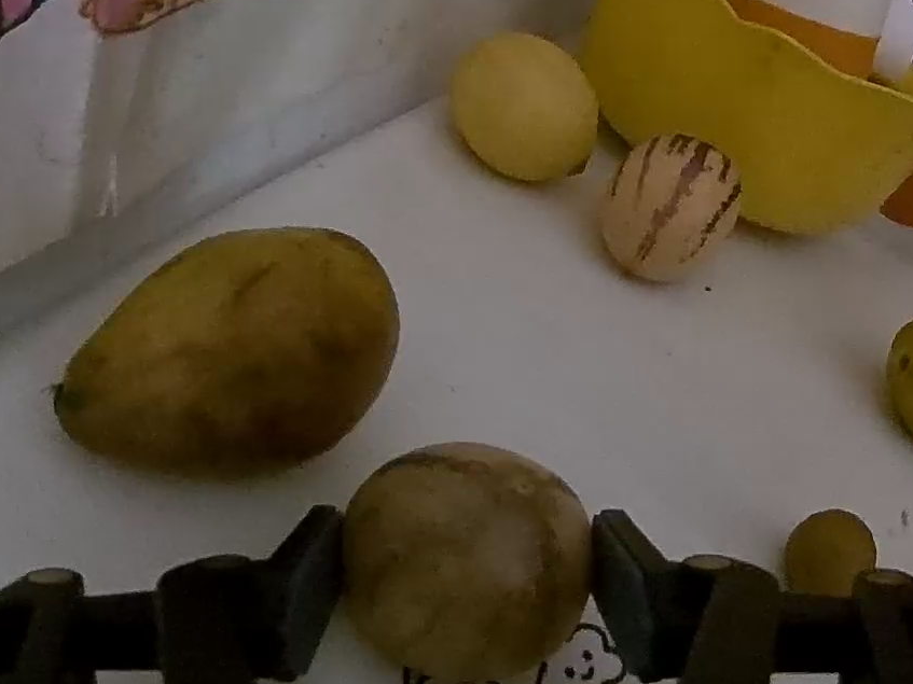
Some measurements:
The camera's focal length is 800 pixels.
Is `depth(the pale striped melon) - depth(the round brownish fruit seen at (467,575))` negative or positive? Answer in JSON.
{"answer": "positive"}
Looking at this photo, which side of the round brownish fruit seen at (467,575) holds the mango, left or right? Answer in JSON.
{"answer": "left"}
A robot ignoring depth compares the image sizes of the mango and the yellow lemon. Would it overestimate or underestimate the true size of the yellow lemon relative to the mango? Answer in JSON.
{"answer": "underestimate"}
To touch the mango and then the small round fruit seen at (831,548), should the gripper travel to the left or right? Answer in JSON.
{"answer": "right"}
If the photo were cut vertically halfway between the yellow lemon and the pale striped melon, would the pale striped melon be on the right or left piece? Answer in JSON.
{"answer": "right"}
In the camera image, which one lacks the other on its left side: the yellow lemon or the pale striped melon? Answer in JSON.
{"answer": "the yellow lemon"}
